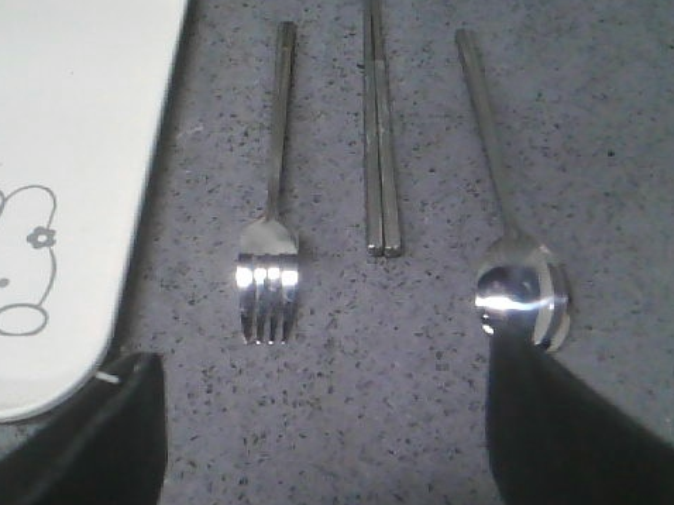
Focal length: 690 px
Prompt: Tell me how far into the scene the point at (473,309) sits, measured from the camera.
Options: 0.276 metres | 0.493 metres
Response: 0.276 metres

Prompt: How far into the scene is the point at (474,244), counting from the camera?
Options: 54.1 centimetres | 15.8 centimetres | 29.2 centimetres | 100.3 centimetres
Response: 29.2 centimetres

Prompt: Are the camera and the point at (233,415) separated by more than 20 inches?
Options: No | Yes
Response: No

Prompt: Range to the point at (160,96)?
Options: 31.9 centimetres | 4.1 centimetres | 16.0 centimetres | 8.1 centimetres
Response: 31.9 centimetres

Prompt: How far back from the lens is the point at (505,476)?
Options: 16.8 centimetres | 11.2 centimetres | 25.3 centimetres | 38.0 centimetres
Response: 11.2 centimetres

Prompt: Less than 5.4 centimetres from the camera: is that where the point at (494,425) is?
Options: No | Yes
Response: No

